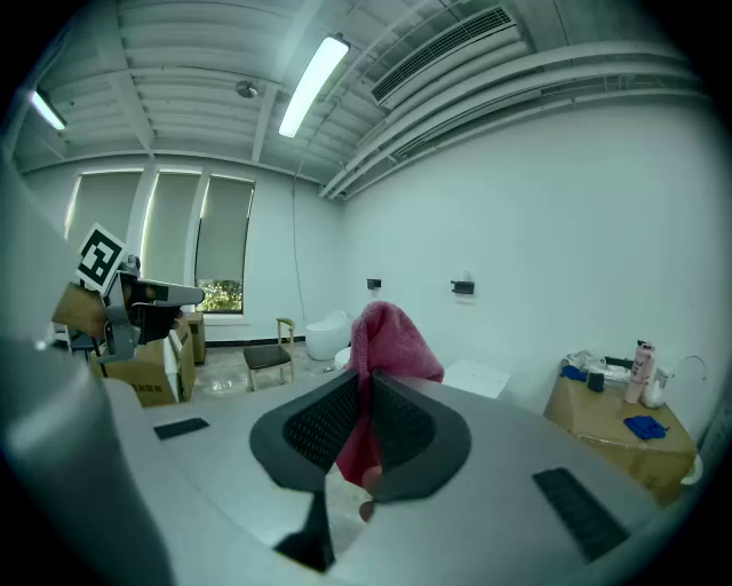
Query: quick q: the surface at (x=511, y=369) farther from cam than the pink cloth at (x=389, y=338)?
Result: yes
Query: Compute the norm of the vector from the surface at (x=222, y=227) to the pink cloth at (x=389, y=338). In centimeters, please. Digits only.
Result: 291.9
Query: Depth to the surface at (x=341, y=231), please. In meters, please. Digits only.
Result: 2.927
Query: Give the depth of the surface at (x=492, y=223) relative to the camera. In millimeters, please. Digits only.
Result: 1110
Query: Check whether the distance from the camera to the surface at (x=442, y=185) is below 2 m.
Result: yes
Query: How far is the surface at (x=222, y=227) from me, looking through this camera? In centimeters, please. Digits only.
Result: 193.9
